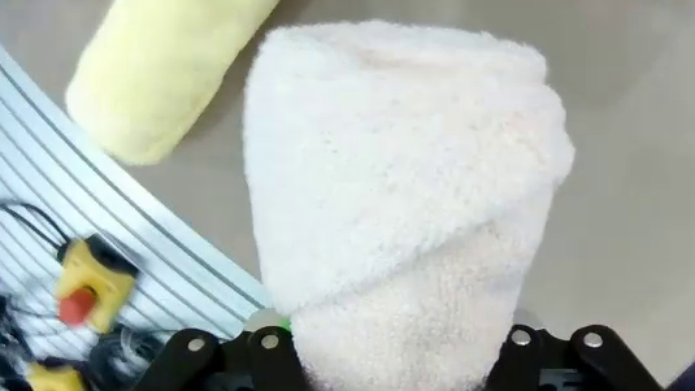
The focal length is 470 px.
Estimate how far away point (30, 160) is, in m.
0.43
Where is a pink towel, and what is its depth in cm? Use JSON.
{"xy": [400, 220], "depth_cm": 8.5}
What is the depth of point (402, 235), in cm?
8.5
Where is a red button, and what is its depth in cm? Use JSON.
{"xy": [82, 291], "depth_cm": 39.8}
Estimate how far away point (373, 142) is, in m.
0.09
